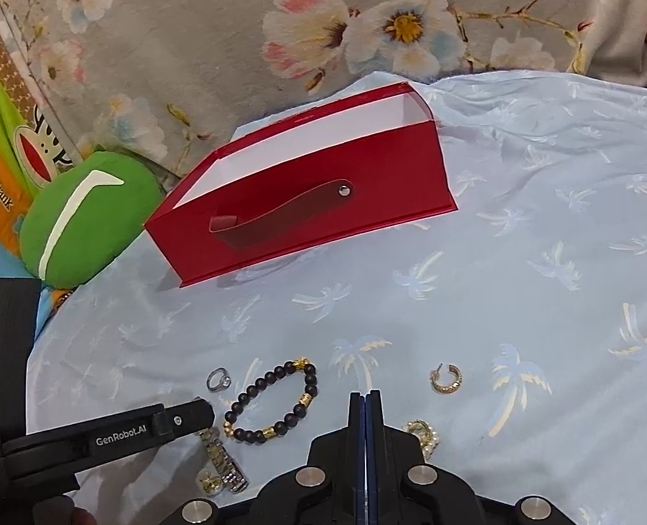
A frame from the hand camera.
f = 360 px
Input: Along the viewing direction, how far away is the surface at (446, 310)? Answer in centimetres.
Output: 23
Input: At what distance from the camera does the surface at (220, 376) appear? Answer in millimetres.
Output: 267
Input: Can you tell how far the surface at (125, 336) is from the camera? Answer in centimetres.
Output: 39
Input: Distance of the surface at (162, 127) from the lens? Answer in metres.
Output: 0.70
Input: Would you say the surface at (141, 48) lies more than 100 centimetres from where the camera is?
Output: no
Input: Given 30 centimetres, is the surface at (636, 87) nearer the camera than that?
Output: no
